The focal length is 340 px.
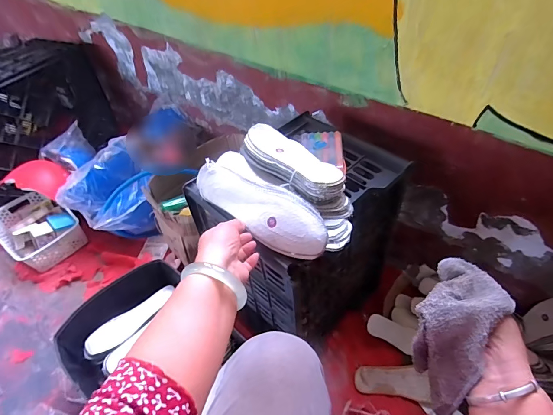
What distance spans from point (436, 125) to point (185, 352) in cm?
63.9

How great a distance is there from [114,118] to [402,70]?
1.418 meters

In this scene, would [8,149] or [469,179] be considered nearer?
[469,179]

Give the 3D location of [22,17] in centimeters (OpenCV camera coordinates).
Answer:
(-127.8, -96.2, 180.2)

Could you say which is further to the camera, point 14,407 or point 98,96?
point 98,96

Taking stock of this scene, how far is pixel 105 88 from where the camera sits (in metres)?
1.580

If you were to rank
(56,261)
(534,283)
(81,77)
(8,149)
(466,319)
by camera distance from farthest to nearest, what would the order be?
(81,77) → (8,149) → (56,261) → (534,283) → (466,319)

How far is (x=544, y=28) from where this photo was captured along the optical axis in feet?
1.597

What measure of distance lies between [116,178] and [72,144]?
0.384 meters

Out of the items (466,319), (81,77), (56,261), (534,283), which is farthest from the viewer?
(81,77)

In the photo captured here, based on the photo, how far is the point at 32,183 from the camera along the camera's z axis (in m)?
1.173

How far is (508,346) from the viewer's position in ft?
1.014

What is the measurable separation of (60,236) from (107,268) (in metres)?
0.182

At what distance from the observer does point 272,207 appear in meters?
0.494

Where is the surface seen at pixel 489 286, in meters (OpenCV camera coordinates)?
(0.228, 0.084, 0.342)

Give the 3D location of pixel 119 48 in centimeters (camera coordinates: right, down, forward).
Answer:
(-60.7, -62.2, 136.1)

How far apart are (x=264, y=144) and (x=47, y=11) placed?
1.557 meters

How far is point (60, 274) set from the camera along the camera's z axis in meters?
1.096

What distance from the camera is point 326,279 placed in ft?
2.146

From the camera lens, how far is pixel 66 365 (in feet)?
2.471

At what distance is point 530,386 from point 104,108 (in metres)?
1.760

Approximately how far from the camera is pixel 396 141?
2.538ft

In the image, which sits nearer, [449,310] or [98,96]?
[449,310]
